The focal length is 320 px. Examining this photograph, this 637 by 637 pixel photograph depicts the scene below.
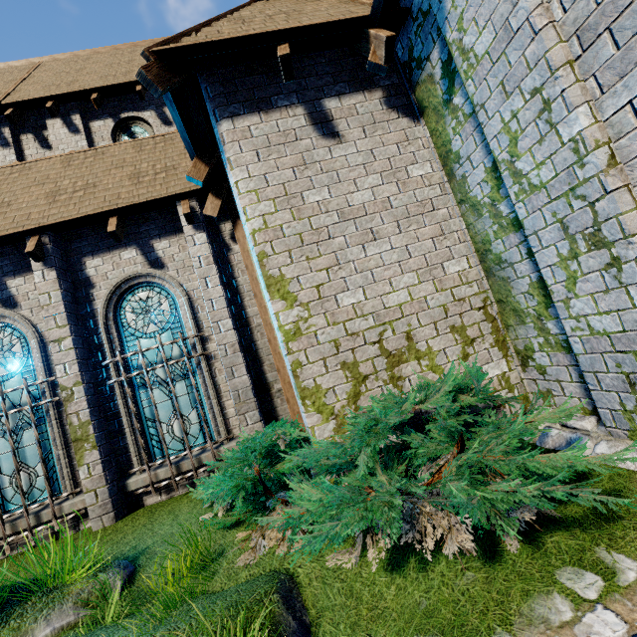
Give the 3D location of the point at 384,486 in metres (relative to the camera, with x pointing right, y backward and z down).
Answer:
(0.48, -2.33, 1.22)

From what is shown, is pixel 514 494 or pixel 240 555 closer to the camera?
pixel 514 494

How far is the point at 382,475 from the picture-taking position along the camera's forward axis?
268 centimetres

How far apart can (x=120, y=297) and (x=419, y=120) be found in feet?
21.9

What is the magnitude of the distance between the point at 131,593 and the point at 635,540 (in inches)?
198

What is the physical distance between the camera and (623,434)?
9.87 ft

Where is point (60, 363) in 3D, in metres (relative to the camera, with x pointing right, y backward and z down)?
(-4.97, -6.13, 0.87)

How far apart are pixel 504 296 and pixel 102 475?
7.45 metres

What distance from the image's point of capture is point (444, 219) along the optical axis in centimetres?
460

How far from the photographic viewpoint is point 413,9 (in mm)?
4289

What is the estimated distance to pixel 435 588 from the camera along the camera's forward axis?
251cm

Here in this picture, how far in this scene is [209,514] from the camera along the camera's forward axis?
4793mm

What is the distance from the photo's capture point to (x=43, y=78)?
11.6m

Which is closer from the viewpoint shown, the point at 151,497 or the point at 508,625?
the point at 508,625

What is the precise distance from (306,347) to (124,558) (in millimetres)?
3939

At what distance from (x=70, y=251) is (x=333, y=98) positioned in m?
6.26

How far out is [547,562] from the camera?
7.46 ft

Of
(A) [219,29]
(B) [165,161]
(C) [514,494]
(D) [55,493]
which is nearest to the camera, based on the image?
(C) [514,494]

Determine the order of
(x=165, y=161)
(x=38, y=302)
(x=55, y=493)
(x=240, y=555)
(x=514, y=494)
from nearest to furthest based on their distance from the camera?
1. (x=514, y=494)
2. (x=240, y=555)
3. (x=55, y=493)
4. (x=38, y=302)
5. (x=165, y=161)

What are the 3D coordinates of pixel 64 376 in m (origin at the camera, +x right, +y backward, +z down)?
(-4.87, -6.10, 1.12)

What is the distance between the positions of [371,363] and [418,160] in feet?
10.1

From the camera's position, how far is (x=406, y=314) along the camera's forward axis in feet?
14.2

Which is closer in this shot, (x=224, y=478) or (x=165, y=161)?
(x=224, y=478)
